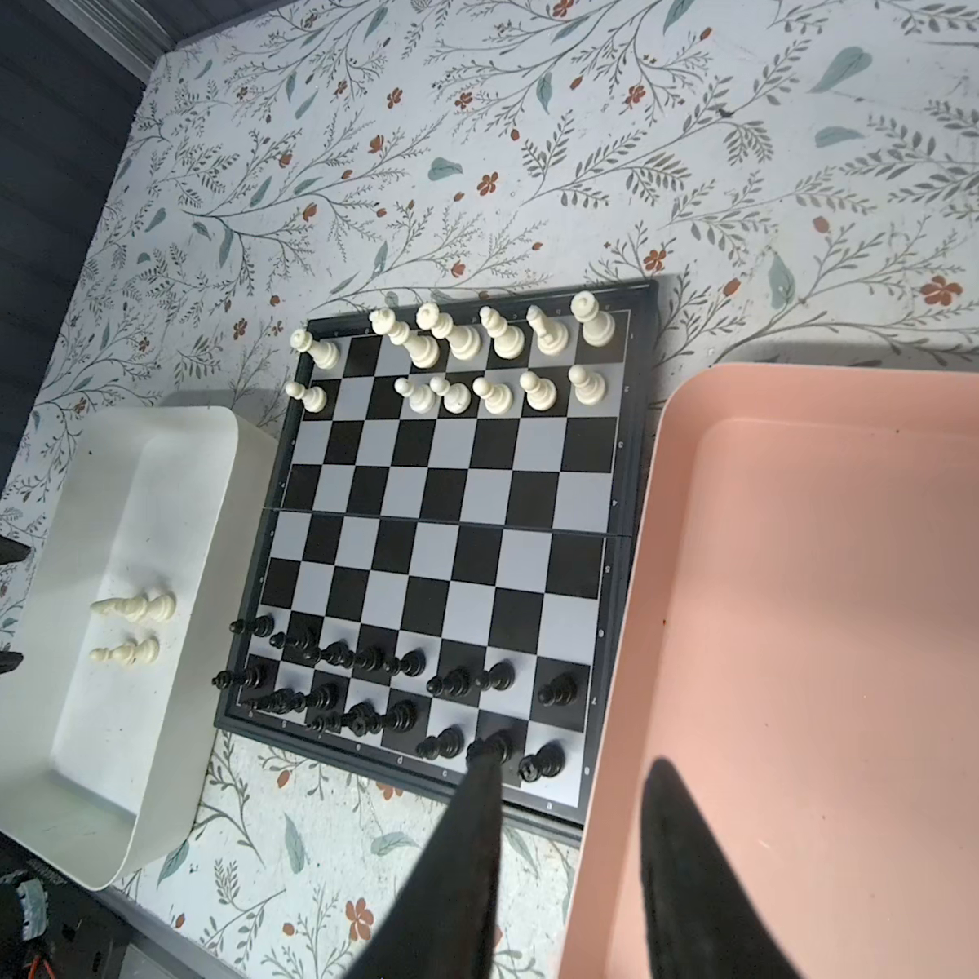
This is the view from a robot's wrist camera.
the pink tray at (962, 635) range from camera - 8.3 inches
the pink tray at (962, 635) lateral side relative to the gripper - right
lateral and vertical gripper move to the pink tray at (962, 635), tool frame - 6.0 inches right, then 2.3 inches down
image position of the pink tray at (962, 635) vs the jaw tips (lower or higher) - higher
